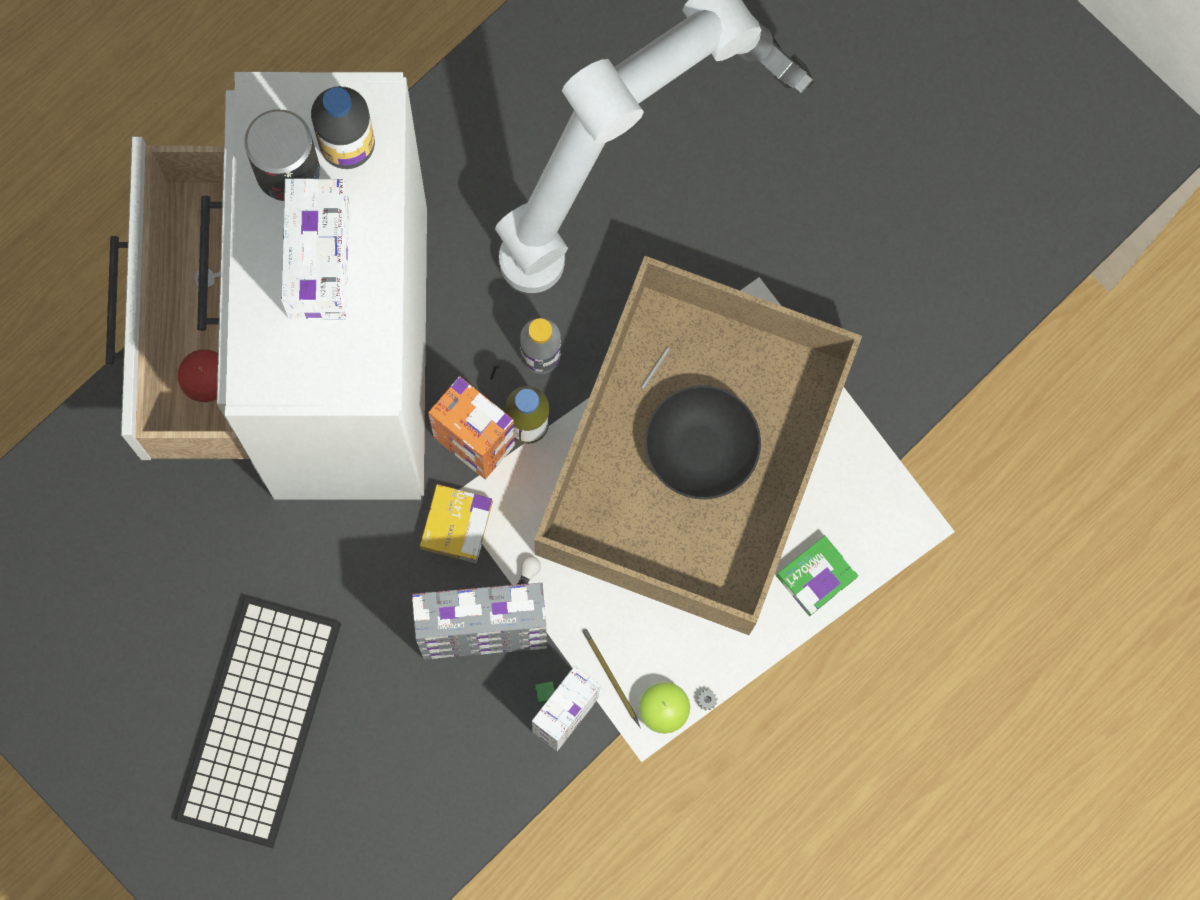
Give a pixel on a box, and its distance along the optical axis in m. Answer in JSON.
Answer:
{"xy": [456, 523], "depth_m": 3.258}

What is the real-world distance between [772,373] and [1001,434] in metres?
0.889

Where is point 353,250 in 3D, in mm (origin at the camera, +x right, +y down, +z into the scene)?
(-279, -226, 2829)

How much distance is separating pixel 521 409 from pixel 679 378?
0.258 meters

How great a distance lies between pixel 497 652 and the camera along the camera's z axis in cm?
324.7

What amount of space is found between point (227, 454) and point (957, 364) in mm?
981

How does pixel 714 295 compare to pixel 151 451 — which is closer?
pixel 151 451

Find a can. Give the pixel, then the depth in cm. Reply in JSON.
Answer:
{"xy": [280, 151], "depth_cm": 273.6}

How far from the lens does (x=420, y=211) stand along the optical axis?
126.04 inches

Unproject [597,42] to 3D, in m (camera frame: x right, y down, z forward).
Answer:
(-0.003, -0.559, 3.426)

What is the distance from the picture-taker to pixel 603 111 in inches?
112.56

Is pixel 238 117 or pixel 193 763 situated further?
pixel 193 763

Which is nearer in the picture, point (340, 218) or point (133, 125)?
point (340, 218)

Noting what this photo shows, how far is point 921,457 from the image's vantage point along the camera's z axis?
161.28 inches

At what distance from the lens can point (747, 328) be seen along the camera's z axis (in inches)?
131.69

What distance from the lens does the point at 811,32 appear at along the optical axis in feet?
11.271

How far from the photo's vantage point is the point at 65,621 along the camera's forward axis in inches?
127.95

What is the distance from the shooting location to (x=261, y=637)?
3.237m

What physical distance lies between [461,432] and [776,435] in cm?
44.2
